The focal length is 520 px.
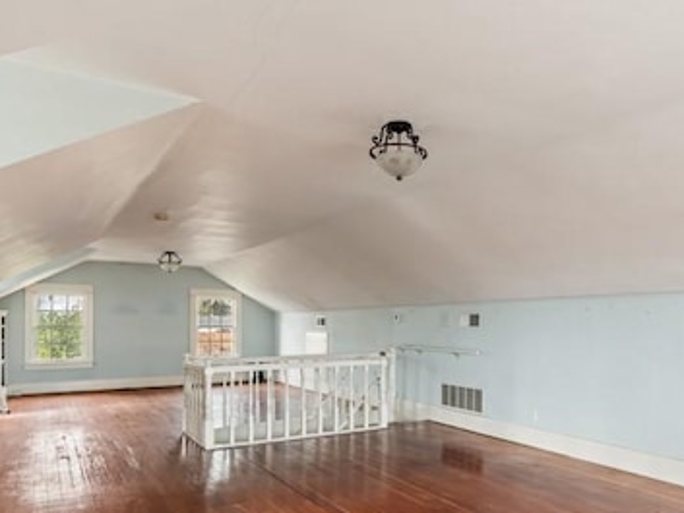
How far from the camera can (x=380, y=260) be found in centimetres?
640

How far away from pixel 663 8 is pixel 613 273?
312cm

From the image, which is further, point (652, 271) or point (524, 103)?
point (652, 271)

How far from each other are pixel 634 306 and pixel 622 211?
156 centimetres

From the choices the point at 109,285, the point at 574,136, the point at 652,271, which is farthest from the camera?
the point at 109,285

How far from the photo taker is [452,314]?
6.87m

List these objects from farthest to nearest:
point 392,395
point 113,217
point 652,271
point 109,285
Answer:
point 109,285, point 392,395, point 113,217, point 652,271

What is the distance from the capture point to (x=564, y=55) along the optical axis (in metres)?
2.24

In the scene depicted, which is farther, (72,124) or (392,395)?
(392,395)

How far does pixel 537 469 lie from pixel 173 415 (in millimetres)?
4967

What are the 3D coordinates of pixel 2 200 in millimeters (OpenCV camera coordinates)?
(-1881, -290, 2941)

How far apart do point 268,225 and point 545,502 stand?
3947 mm

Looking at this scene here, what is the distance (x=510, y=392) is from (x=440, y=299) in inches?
59.5

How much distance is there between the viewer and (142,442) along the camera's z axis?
18.5ft

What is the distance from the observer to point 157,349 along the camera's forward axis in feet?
33.5

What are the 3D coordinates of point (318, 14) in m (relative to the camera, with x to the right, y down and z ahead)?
(-0.08, -0.84, 1.99)

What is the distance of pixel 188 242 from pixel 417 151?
519cm

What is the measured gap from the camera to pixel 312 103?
9.20ft

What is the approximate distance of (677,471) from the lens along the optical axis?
4287mm

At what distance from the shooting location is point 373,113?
9.50 ft

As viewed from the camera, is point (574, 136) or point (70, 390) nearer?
point (574, 136)

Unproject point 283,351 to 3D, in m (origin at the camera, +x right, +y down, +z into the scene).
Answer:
(-1.31, 2.20, 11.57)

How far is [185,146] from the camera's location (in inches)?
137
